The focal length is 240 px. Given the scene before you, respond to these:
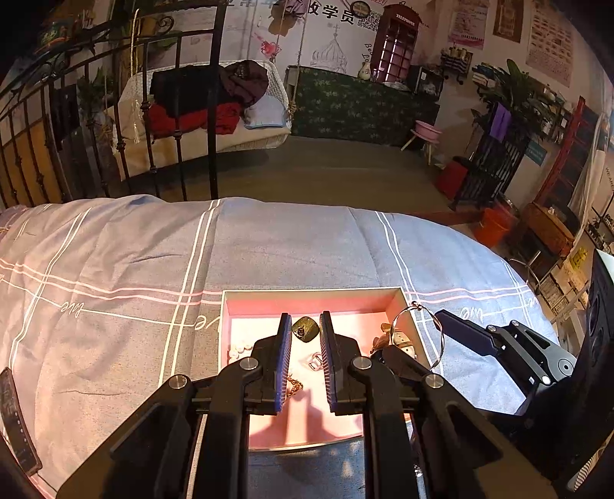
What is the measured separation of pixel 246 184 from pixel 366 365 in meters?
1.471

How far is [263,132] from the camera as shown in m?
1.176

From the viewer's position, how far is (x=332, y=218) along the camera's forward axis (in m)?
0.407

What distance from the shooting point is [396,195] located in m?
1.602

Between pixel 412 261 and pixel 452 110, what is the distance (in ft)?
10.074

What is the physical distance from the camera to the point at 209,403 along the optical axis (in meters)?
0.063

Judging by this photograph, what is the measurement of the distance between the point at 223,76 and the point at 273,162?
2.487 feet

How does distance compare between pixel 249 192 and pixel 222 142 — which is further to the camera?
pixel 249 192

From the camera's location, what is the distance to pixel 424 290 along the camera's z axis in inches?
12.59

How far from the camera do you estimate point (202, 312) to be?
9.92 inches

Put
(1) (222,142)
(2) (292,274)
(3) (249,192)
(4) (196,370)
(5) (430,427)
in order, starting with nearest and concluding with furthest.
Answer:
1. (5) (430,427)
2. (4) (196,370)
3. (2) (292,274)
4. (1) (222,142)
5. (3) (249,192)

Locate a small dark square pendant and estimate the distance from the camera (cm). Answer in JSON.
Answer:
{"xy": [305, 328], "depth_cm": 12.5}

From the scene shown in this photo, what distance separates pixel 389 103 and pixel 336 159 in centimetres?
110.7

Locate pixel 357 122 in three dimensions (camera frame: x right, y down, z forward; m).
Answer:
(0.533, -1.444, 2.157)

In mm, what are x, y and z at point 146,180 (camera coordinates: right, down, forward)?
(-920, -451, 1069)

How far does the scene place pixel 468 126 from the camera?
1958 millimetres

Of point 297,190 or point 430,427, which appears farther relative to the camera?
point 297,190

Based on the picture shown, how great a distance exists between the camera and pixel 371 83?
187.4 centimetres
